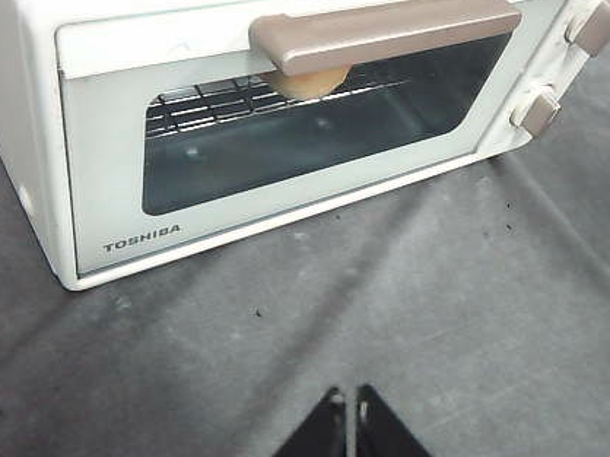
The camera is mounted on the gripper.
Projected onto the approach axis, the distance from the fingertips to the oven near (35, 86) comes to 133 mm.
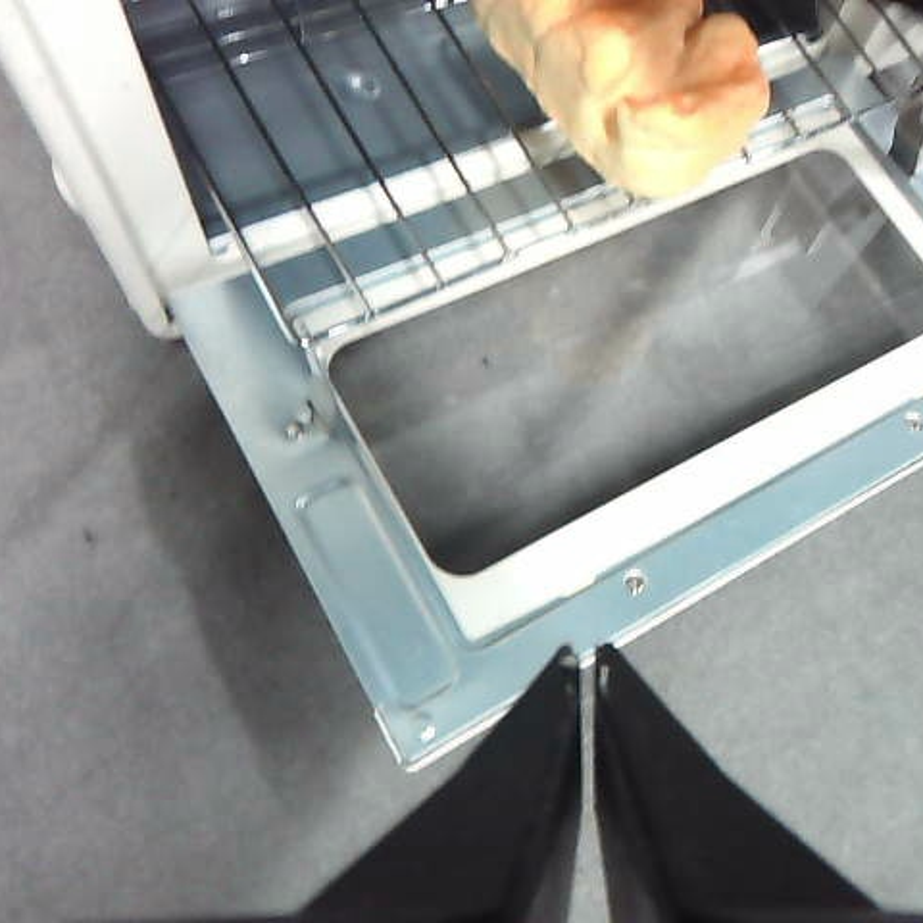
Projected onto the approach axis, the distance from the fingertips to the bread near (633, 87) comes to 163 mm.
